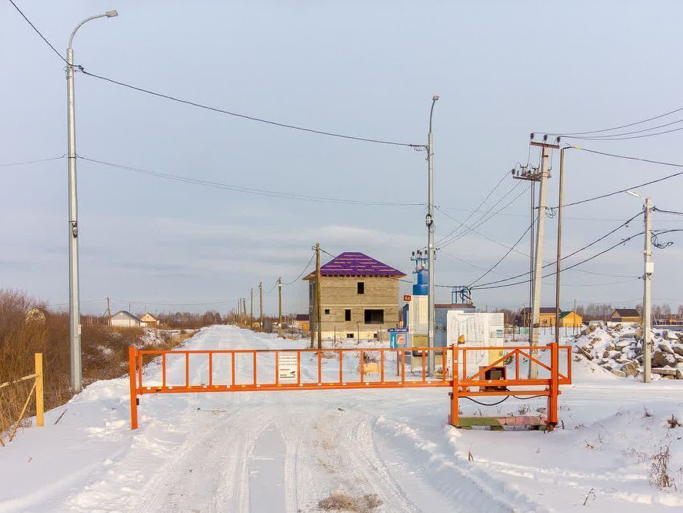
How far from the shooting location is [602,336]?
1064 inches

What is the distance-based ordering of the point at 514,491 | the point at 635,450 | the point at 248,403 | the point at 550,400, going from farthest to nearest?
1. the point at 248,403
2. the point at 550,400
3. the point at 635,450
4. the point at 514,491

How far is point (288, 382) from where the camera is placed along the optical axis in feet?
48.8

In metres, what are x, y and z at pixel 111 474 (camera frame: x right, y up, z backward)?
(-3.16, -3.01, -7.91)

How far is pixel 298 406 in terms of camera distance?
1465 centimetres

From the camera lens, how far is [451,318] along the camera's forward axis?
73.6 ft

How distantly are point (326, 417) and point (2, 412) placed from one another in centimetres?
647

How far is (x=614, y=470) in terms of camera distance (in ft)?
23.9

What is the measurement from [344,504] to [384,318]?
44231mm

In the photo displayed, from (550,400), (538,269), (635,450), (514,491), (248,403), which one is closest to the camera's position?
(514,491)

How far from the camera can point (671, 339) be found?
81.2 feet

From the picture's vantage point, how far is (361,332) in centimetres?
4997

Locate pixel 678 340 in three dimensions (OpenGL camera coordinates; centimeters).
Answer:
(1530, -379, -2467)

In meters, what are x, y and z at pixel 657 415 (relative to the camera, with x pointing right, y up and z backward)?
(5.12, -2.58, -8.83)

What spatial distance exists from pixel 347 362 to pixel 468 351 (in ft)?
26.2

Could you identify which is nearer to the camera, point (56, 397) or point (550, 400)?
point (550, 400)

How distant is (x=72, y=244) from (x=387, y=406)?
9.28 m

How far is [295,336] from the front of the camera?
5692cm

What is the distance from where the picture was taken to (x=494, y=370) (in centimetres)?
1142

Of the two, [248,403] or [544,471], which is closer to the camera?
[544,471]

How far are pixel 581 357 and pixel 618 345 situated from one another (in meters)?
2.73

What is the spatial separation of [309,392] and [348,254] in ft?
116

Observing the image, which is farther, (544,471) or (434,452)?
(434,452)
